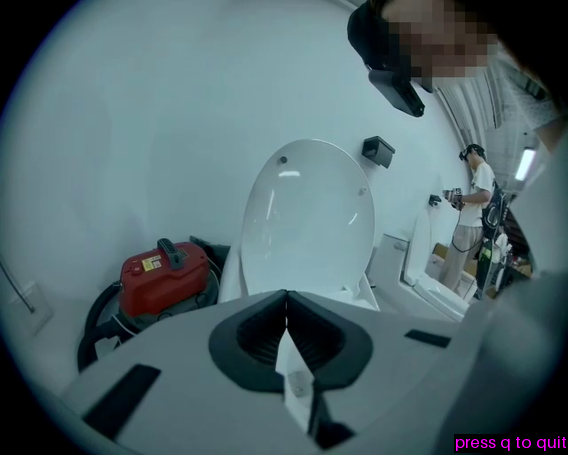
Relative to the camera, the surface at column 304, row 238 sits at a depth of 31 cm.
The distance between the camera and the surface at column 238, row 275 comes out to 25 cm.
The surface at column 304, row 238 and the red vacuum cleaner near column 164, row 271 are 37 cm apart.
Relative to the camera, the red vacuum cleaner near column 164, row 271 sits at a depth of 26 cm.
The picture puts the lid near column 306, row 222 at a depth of 31 cm.
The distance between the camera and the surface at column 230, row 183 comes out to 55 cm.
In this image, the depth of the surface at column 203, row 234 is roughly 58 cm.
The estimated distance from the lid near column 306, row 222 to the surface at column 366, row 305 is 29 cm.
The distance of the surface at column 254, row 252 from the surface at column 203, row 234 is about 46 cm.
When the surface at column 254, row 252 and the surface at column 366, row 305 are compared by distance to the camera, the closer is the surface at column 254, row 252.
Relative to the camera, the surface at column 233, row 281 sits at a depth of 24 cm.
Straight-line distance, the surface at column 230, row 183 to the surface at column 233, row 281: 45 cm.
